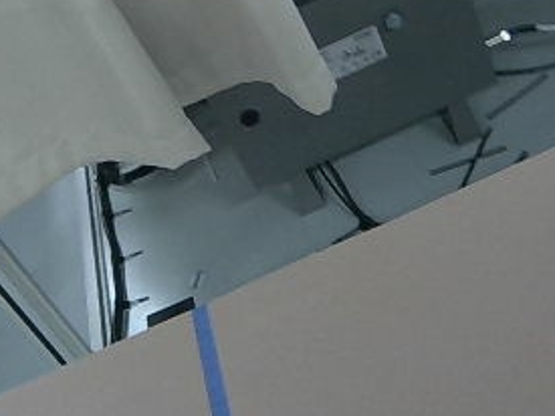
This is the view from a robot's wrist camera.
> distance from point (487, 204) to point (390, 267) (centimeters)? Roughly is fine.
7
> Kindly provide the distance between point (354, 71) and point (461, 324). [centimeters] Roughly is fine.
96
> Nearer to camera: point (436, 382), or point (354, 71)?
point (436, 382)
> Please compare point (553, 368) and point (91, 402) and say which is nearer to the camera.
point (553, 368)
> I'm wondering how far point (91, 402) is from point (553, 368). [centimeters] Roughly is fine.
26
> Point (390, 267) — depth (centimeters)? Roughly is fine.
54
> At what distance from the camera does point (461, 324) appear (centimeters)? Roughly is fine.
49
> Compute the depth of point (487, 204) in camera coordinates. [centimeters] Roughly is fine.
54
